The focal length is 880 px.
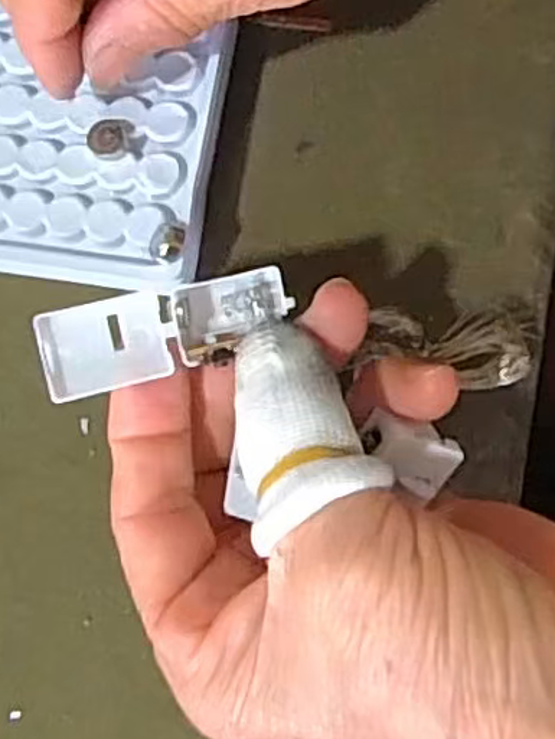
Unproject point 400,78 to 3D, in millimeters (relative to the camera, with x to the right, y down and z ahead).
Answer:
(37, -90, 270)

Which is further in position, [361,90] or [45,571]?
[361,90]

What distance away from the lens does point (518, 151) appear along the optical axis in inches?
10.39

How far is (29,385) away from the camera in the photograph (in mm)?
255

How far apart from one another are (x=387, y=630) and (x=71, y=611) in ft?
0.389

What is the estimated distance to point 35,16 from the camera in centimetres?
19.7

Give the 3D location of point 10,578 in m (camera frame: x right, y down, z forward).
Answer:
(-0.075, 0.059, 0.245)

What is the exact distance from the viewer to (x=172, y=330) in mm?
192

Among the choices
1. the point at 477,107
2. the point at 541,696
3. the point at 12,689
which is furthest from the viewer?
the point at 477,107

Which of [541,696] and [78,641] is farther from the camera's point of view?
[78,641]

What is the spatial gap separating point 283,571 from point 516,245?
135 millimetres

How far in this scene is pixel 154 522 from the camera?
0.630 ft

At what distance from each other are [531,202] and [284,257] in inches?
2.89

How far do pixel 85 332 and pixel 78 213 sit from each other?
0.067m

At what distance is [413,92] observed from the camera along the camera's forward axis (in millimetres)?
269

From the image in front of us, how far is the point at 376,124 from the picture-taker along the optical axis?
0.268m

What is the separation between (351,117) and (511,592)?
0.160m

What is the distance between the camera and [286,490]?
16.3 cm

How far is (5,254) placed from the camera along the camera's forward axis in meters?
0.247

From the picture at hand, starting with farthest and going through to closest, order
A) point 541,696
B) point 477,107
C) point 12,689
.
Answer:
point 477,107
point 12,689
point 541,696

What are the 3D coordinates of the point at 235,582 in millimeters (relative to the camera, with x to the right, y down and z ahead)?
(-9, 46, 191)

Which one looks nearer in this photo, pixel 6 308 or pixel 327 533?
pixel 327 533

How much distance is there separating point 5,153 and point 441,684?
0.182m
